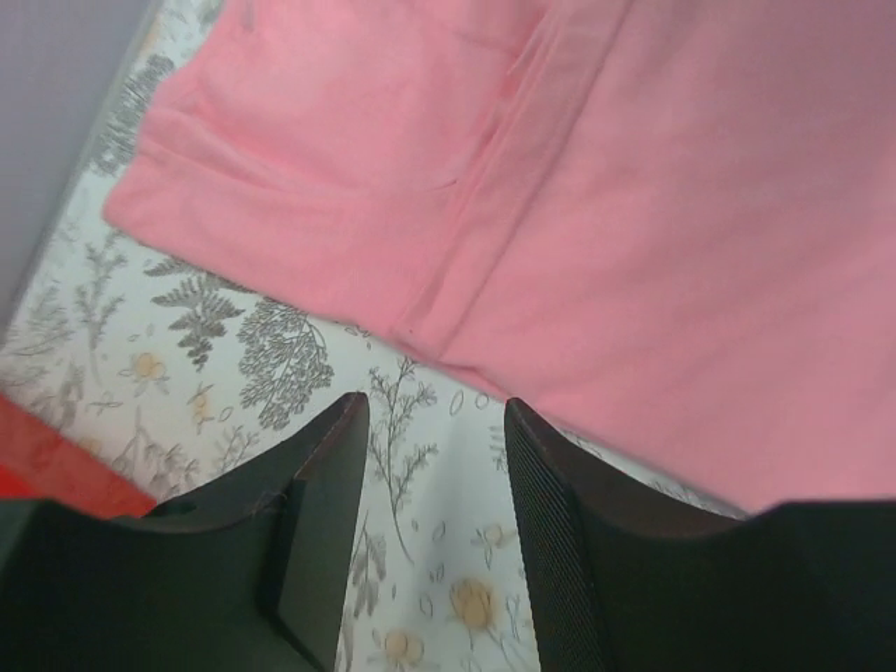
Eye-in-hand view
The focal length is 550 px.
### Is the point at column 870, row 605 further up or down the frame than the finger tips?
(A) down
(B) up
A

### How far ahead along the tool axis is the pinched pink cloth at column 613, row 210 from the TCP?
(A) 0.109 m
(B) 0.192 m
A

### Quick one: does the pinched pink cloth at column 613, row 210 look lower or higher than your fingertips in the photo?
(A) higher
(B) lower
A

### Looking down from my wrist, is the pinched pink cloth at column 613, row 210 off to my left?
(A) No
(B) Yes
A

